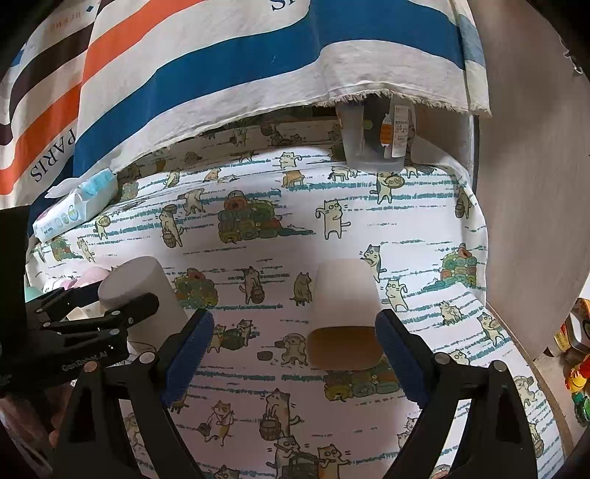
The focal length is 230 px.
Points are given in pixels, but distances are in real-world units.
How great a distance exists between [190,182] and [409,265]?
0.33 meters

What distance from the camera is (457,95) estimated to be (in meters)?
0.14

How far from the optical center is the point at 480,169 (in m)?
0.21

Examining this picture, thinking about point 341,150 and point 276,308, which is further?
point 341,150

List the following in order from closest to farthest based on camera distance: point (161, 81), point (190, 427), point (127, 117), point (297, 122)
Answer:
point (190, 427)
point (161, 81)
point (127, 117)
point (297, 122)

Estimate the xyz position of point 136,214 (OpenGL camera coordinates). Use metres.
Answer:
(-0.205, 0.044, -0.238)

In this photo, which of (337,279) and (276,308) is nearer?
(337,279)

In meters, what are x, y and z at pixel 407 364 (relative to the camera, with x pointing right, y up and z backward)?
(0.044, -0.046, -0.072)

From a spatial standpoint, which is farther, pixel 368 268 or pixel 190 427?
pixel 368 268

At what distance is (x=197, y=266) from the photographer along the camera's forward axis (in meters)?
0.28

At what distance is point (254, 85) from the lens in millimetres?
211

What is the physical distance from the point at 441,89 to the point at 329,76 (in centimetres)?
10.6

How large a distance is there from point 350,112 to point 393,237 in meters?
0.16

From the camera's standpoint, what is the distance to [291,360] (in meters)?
0.21

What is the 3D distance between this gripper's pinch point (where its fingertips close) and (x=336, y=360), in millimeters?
102

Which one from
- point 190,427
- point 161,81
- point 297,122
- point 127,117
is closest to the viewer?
point 190,427

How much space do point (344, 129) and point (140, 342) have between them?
307 millimetres

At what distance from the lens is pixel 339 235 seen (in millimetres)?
269

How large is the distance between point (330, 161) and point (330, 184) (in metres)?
0.08

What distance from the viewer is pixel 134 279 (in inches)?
6.32

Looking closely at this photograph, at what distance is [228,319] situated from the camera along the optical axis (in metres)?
0.27

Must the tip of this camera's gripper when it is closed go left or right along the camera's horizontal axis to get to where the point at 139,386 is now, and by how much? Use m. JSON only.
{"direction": "left", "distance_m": 0.052}

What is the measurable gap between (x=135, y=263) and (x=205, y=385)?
0.14 metres

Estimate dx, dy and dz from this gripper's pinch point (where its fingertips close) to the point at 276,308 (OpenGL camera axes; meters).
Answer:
(-0.025, -0.039, -0.146)

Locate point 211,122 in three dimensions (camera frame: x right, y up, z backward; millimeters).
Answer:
(-101, 152, -227)

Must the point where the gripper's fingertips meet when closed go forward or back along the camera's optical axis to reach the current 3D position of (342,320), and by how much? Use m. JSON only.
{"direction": "forward", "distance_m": 0.037}

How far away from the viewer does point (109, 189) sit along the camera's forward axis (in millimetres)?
286
